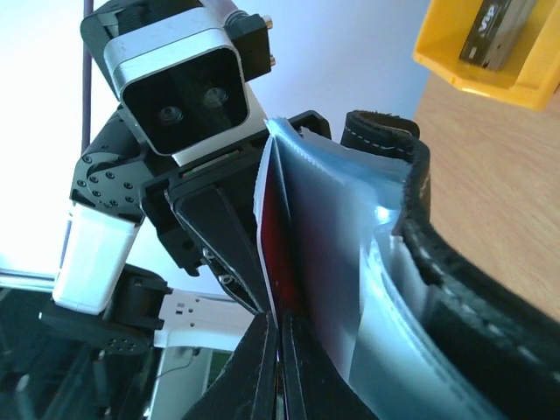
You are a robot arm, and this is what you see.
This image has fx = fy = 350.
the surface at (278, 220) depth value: 3.9in.
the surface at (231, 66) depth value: 4.7in.
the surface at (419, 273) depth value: 2.3in.
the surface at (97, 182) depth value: 9.9in.
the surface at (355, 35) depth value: 22.5in.
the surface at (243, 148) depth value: 6.6in.
